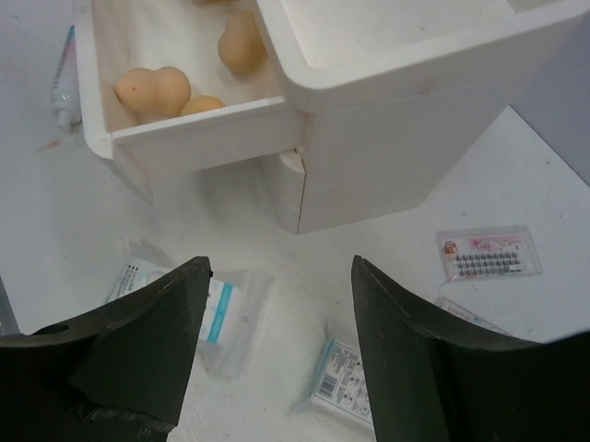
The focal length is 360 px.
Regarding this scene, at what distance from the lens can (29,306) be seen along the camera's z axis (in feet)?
1.303

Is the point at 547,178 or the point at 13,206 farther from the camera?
the point at 547,178

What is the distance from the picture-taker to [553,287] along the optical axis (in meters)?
0.434

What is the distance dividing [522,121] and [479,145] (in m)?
0.086

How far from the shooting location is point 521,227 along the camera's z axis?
1.512 ft

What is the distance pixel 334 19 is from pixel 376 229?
263 millimetres

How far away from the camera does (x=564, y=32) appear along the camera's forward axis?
222mm

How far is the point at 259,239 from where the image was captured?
43.9 centimetres

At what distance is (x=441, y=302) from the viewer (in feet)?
1.358

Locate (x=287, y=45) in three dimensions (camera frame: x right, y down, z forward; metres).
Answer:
(-0.005, -0.112, 0.221)

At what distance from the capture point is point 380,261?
43.6 cm

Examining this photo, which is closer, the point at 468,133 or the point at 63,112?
the point at 468,133

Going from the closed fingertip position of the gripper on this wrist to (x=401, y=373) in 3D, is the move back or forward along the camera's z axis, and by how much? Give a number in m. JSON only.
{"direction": "back", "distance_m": 0.067}

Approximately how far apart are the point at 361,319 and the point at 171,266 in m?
0.335

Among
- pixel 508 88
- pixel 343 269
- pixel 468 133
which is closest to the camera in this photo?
pixel 508 88

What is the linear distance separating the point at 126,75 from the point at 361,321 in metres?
0.251

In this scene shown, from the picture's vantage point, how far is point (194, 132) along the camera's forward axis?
24.2 centimetres

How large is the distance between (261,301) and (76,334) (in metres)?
0.336

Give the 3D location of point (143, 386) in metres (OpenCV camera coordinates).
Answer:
(-0.037, 0.039, 0.088)

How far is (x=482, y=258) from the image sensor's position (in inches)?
17.45

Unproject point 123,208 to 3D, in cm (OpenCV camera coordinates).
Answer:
(-21.3, -2.2, 44.5)

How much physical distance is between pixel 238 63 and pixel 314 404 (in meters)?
0.321

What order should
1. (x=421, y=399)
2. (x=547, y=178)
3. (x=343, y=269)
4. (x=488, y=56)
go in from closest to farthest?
(x=421, y=399) → (x=488, y=56) → (x=343, y=269) → (x=547, y=178)

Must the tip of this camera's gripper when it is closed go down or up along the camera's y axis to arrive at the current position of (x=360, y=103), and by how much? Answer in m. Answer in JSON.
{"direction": "up", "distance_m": 0.096}

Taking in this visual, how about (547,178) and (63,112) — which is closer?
(63,112)

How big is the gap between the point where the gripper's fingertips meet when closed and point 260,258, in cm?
28.4

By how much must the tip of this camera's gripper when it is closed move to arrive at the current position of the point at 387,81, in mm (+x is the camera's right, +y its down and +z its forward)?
(63, -106, 71)
